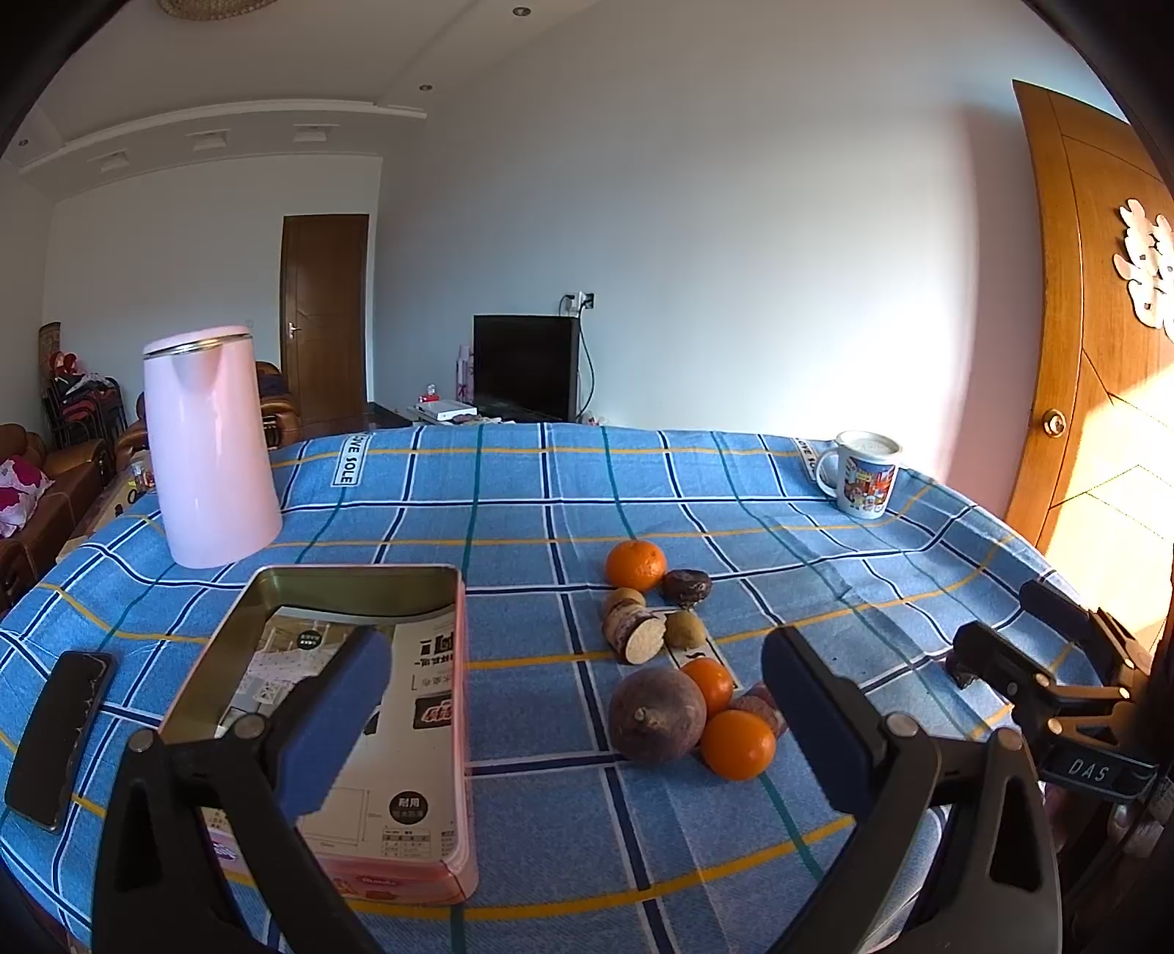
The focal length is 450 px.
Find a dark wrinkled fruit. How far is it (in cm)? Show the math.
Location: (682, 588)
Edge pixels: (661, 589), (711, 589)
Size in pixels = 711 - 661 = 50 px
Physical size ~ 3.8 cm
Depth = focal length * physical size / size in pixels = 450 * 3.8 / 50 = 34.2 cm
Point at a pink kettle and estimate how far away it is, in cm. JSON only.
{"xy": [210, 459], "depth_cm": 29.7}
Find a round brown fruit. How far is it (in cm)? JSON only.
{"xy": [658, 707], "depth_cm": 18.3}
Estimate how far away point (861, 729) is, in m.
0.061
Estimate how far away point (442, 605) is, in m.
0.289
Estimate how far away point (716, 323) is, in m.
1.372
